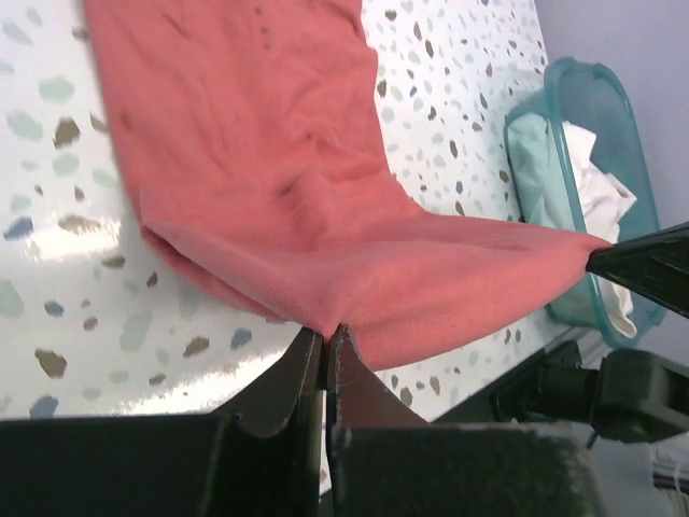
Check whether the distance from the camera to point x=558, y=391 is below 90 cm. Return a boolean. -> true
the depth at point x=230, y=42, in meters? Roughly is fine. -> Roughly 0.33 m from the viewpoint.
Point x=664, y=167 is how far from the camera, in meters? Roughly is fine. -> Looks like 0.62 m.
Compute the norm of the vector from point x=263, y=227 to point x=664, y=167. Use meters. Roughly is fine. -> Roughly 0.62 m in a straight line.
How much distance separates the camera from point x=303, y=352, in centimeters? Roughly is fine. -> It's 11 cm away.
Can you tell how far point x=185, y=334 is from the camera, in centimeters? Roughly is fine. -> 28 cm or so.
